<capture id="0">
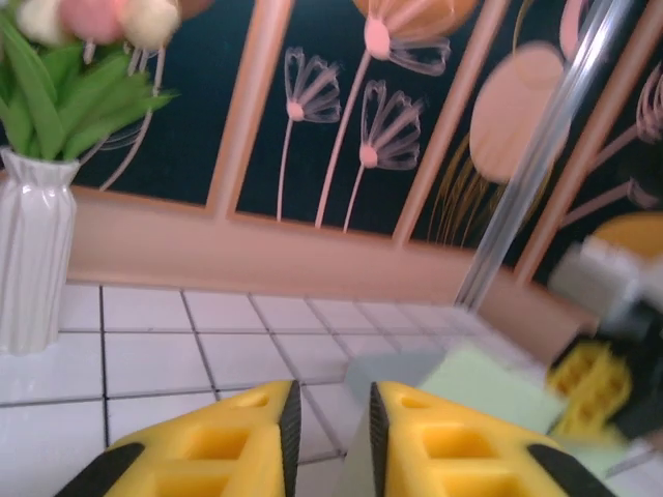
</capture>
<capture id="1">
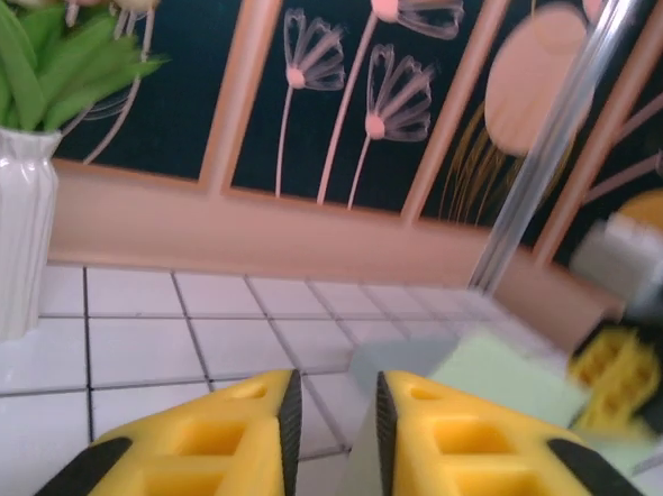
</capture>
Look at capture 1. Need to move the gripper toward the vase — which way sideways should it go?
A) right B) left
B

